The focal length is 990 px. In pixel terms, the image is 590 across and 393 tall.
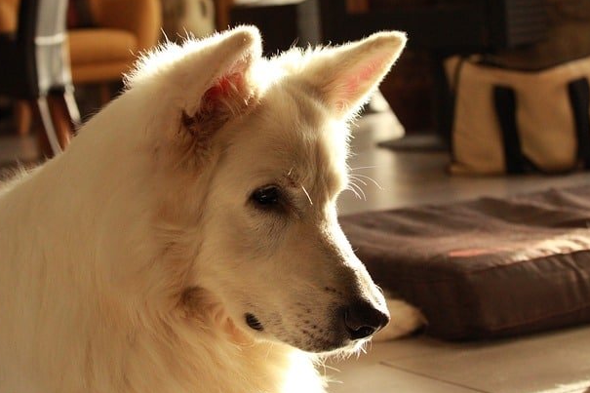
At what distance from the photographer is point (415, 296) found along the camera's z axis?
8.43 feet

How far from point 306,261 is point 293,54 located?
47 cm

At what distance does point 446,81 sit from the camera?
17.8 ft

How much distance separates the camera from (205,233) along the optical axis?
1659 mm

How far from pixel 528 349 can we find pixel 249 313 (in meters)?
0.93

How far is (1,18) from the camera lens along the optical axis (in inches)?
311

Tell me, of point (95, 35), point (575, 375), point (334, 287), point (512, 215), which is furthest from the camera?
point (95, 35)

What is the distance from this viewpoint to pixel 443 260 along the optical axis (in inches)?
100

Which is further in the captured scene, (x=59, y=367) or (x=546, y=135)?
(x=546, y=135)

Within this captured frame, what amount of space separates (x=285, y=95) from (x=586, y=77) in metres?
3.26

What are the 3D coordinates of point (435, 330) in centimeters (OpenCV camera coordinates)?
(36, 34, 251)

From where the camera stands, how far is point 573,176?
14.8 ft

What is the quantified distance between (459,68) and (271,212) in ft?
11.8

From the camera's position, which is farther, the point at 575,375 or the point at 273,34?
the point at 273,34

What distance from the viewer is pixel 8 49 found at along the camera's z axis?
531 cm

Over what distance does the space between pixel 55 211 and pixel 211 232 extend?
10.7 inches

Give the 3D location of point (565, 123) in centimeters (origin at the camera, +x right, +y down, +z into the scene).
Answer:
(127, -34, 464)

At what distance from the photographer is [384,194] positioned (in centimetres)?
448

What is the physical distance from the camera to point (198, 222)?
5.44 ft

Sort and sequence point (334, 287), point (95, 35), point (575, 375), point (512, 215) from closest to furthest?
point (334, 287) < point (575, 375) < point (512, 215) < point (95, 35)

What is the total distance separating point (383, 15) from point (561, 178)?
6.73ft

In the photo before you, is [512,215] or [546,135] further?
[546,135]

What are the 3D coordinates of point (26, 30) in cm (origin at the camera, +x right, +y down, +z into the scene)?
(-142, -88, 524)
